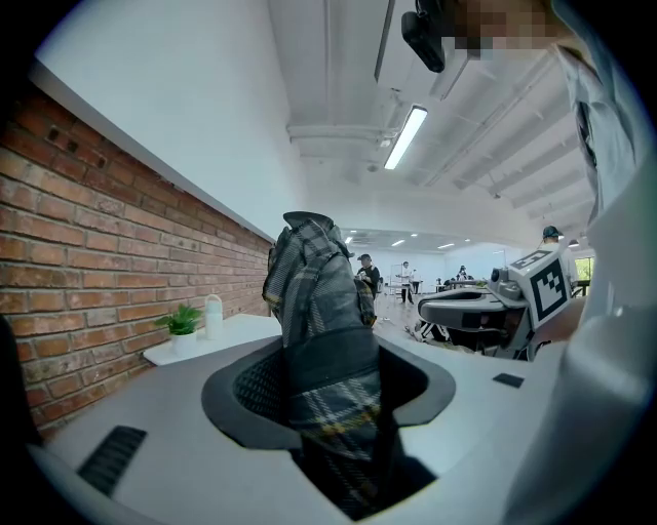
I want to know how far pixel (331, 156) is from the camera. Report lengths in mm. About 2536 millimeters
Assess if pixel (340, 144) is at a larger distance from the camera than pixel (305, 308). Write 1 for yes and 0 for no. 1
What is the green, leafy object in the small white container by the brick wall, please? A potted plant.
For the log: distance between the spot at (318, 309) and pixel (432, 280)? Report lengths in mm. About 6001 millimeters
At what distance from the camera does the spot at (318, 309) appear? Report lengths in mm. About 88 millimeters
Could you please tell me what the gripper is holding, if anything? The gripper is holding a dark plaid fabric item.
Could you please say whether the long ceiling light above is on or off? It is on.
